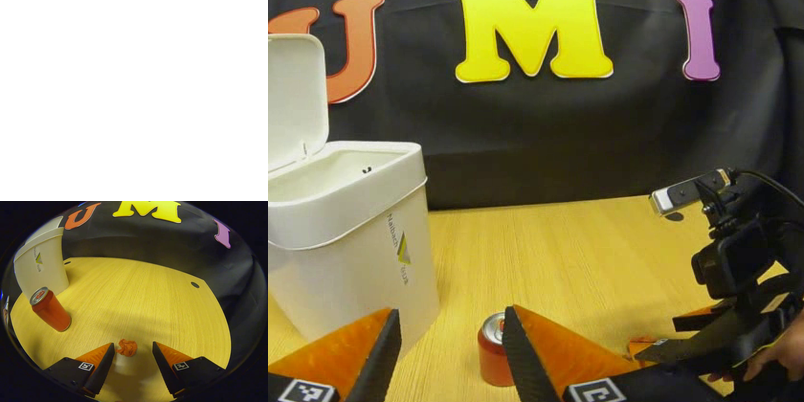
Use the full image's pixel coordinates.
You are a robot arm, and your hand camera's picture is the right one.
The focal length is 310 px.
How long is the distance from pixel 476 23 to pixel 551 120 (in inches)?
10.92

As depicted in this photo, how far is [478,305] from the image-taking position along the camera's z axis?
425mm

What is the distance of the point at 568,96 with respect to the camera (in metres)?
0.608

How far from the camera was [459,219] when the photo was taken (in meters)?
0.676

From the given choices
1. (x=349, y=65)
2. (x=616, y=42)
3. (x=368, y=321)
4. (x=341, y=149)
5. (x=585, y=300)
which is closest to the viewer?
(x=368, y=321)

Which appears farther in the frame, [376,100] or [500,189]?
[500,189]

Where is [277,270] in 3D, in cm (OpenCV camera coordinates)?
(-23.6, 8.1, 20.4)

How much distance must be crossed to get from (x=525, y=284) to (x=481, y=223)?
0.763 feet

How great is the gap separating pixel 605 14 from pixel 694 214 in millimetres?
559

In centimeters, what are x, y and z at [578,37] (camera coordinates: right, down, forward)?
(11.0, -38.0, 55.4)

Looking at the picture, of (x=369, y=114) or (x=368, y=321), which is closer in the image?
(x=368, y=321)

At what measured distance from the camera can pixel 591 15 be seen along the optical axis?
54.0cm

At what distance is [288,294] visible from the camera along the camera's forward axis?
225 millimetres

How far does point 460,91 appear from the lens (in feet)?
1.865

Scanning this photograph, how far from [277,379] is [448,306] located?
1.292 feet

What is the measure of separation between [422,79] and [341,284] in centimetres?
49.9

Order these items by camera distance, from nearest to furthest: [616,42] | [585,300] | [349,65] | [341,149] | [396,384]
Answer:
[396,384]
[341,149]
[585,300]
[349,65]
[616,42]

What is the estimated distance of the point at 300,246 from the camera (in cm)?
17.6

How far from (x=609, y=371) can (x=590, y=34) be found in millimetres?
660

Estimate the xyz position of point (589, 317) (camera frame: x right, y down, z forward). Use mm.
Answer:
(85, 185, 405)

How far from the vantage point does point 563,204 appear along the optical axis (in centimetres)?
75.9

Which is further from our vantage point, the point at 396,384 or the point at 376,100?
the point at 376,100

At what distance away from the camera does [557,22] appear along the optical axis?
53.4cm
